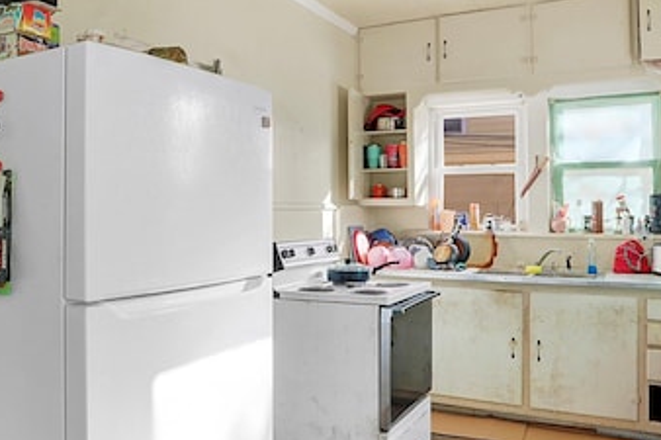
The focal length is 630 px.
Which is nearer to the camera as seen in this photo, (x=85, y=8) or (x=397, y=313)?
(x=85, y=8)

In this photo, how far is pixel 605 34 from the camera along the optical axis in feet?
13.8

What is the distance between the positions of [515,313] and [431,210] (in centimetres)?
111

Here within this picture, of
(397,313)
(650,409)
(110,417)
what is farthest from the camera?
(650,409)

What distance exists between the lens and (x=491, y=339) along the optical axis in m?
4.03

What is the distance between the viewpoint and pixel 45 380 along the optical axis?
4.31 ft

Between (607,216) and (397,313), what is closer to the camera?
(397,313)

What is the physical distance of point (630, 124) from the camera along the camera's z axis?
14.4 ft

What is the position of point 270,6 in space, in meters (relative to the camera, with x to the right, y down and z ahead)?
(-0.36, -1.24, 3.62)

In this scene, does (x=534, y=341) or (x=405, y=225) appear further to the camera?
(x=405, y=225)

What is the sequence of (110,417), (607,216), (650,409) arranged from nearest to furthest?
(110,417) < (650,409) < (607,216)

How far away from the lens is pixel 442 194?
4.85 metres

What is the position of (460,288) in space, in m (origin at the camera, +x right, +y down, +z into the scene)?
(0.81, 0.44, 4.12)

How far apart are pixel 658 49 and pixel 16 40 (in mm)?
3732

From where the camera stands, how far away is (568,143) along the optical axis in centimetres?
453

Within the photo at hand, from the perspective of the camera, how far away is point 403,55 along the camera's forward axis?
15.3ft

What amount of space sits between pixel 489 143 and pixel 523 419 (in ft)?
6.29

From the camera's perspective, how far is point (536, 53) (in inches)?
172

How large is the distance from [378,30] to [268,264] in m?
3.23

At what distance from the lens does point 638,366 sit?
12.3ft

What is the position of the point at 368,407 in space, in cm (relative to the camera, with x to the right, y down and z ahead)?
(17, 88, 296)

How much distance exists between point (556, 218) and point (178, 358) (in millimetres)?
3534

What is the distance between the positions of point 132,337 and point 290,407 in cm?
190
